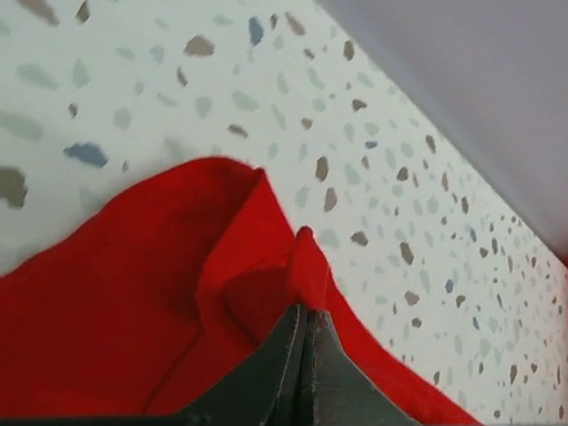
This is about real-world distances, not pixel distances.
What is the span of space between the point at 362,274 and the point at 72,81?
22.5 centimetres

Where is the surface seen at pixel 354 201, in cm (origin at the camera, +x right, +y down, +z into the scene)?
(5.4, -0.9, 38.1)

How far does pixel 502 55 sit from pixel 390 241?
0.201 m

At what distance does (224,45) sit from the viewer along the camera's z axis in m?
0.325

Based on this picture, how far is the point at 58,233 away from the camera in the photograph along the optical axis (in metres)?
0.233

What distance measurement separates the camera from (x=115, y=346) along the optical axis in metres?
0.233

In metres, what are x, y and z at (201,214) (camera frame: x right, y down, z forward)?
(-0.045, 0.001, 0.283)

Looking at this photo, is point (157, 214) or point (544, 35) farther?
point (544, 35)

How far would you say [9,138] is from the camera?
229 millimetres

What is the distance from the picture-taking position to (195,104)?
0.982 ft

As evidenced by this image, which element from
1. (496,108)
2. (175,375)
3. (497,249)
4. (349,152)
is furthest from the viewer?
(497,249)

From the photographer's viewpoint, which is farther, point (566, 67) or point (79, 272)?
point (566, 67)

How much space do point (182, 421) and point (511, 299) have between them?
0.576 metres

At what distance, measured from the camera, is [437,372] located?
1.347ft

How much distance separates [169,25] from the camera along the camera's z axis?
29.9cm

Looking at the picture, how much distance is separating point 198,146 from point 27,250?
109 millimetres

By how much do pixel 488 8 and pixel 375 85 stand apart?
11.0 cm

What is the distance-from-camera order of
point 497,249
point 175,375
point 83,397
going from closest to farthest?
1. point 83,397
2. point 175,375
3. point 497,249

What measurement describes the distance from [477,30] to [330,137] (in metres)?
0.171

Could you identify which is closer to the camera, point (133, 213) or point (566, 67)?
point (133, 213)

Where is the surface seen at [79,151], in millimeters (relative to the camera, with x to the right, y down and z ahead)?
(-96, -29, 248)

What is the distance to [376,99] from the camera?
1.417 ft

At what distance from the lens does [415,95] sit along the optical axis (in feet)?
1.576
